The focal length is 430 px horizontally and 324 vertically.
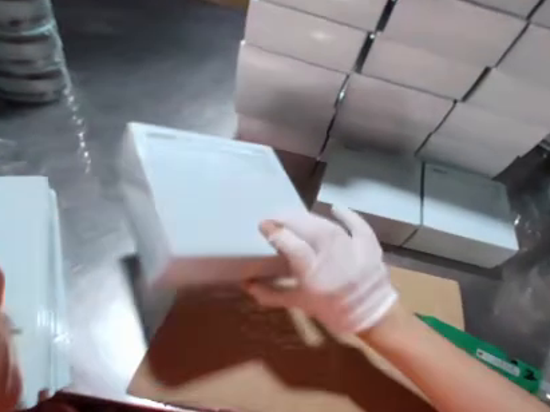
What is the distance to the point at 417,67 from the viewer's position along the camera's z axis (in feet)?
1.662

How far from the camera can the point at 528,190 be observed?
886 millimetres

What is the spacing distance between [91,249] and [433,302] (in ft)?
1.369

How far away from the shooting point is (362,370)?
41.7cm

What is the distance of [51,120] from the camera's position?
724mm

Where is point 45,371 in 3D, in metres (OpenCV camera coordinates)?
(-0.180, 0.177, 0.349)

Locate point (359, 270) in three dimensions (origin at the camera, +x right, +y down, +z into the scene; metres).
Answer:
(0.068, 0.068, 0.324)

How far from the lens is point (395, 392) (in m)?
0.411

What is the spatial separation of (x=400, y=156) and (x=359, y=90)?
0.147 m

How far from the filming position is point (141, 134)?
37.0 centimetres

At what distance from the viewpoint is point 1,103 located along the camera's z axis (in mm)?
720

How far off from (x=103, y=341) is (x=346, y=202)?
1.081ft

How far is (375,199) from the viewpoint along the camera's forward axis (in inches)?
21.33

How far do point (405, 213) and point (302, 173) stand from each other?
23.0 cm

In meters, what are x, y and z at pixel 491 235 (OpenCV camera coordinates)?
(0.283, 0.051, 0.520)

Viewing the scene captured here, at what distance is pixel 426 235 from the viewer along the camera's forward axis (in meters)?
0.530
